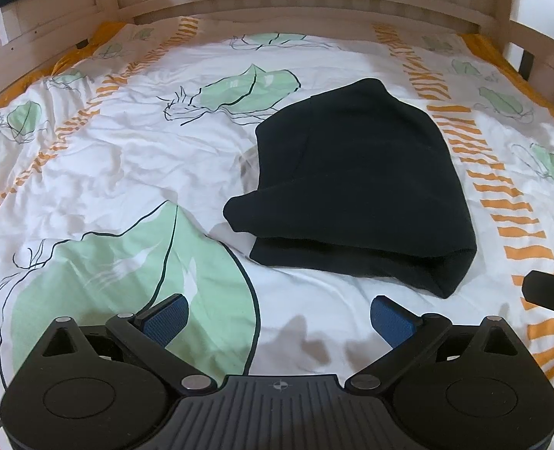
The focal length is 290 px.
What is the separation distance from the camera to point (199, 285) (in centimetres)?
24.1

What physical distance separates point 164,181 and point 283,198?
0.197 m

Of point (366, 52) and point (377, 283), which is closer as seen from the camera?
point (377, 283)

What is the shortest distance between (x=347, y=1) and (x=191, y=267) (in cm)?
125.9

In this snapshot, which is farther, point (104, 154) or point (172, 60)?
point (172, 60)

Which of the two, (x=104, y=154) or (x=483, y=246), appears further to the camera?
(x=104, y=154)

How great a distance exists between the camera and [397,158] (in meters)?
0.264

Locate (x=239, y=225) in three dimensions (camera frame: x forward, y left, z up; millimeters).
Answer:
(223, 30, -1)

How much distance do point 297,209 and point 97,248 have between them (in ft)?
0.671

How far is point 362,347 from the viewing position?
197 millimetres

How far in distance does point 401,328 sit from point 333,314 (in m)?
0.115

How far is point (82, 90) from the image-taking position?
0.611 meters

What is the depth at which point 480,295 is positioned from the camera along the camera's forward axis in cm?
21.2

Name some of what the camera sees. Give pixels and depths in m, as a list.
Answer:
- duvet cover [102, 175]: 0.366 m

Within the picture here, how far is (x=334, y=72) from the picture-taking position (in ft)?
1.901

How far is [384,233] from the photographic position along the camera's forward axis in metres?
0.204

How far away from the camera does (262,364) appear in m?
0.192

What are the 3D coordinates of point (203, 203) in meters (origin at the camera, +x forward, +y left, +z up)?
(0.317, 0.083, 0.024)
